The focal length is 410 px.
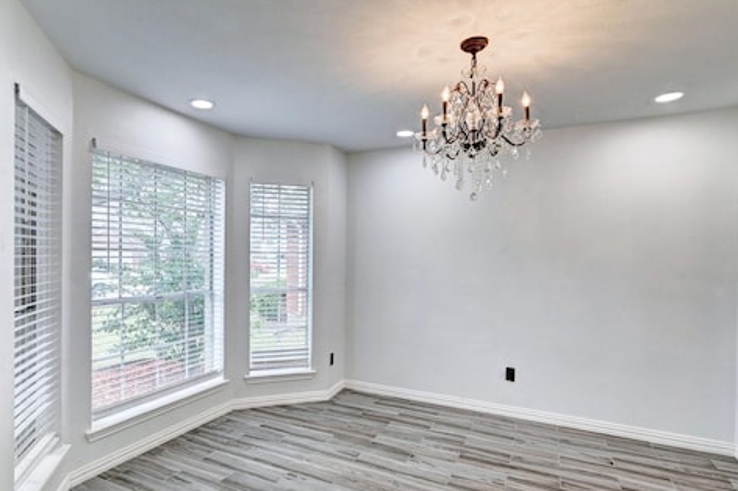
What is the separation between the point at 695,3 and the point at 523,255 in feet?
7.24

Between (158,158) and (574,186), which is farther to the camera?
(574,186)

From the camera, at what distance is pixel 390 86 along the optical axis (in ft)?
9.12

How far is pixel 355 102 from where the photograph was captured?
3.04 metres

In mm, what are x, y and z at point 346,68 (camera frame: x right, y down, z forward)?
(-153, -1047, 2464)

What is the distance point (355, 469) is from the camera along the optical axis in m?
2.77

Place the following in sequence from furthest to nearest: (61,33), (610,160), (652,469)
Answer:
1. (610,160)
2. (652,469)
3. (61,33)

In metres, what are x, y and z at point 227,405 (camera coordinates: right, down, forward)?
(-1.35, 1.51, 3.64)

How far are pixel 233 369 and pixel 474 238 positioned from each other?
8.58 ft

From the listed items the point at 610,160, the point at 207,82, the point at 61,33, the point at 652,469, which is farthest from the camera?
the point at 610,160

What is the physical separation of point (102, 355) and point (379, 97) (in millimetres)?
2626

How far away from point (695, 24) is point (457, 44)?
1.08 metres

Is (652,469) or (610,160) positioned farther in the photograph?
(610,160)

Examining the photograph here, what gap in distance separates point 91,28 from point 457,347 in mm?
3726

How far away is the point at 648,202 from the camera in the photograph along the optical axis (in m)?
3.59

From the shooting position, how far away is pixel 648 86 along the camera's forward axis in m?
2.92

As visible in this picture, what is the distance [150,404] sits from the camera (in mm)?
2879

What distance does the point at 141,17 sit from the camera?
186 cm

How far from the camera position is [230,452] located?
2882 millimetres

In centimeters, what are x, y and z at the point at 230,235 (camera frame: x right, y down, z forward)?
(-131, -9, 367)

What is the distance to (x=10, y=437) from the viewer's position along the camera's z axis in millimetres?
1614

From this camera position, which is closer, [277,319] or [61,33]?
[61,33]

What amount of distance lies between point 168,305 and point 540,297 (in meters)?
3.20
